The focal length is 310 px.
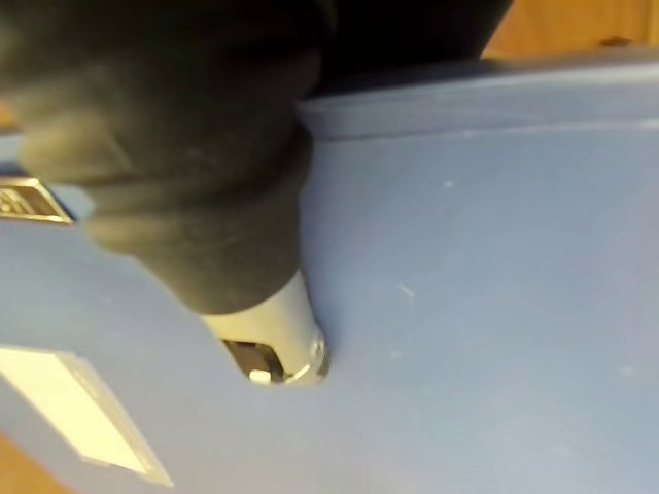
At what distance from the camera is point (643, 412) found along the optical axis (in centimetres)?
9.8

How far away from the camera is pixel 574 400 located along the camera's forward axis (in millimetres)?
101

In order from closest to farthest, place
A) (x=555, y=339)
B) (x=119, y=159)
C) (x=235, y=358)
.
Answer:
1. (x=119, y=159)
2. (x=555, y=339)
3. (x=235, y=358)

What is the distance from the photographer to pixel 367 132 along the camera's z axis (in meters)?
0.069

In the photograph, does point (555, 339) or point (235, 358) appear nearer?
point (555, 339)

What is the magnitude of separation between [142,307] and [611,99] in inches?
6.01

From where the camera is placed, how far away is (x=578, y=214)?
0.236 feet

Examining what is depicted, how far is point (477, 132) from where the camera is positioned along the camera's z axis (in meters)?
0.066

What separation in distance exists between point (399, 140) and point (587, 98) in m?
0.038

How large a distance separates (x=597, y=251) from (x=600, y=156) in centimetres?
2.2

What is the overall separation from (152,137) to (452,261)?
0.251 feet

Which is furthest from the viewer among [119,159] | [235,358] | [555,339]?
[235,358]

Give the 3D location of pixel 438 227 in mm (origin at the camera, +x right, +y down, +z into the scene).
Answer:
(29, -8, 78)

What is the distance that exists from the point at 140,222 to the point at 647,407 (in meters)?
0.153

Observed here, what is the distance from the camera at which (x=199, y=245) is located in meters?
0.068

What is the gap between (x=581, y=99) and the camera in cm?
6.3

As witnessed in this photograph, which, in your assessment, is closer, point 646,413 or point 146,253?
point 146,253

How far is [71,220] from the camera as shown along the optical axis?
117 mm

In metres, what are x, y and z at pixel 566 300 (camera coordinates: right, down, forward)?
(0.065, 0.011, 0.081)

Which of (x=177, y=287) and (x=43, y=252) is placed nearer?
(x=177, y=287)

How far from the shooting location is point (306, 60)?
6.4cm

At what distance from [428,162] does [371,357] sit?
7.0cm

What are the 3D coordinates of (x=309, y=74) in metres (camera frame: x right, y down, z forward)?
(-0.002, -0.038, 0.065)
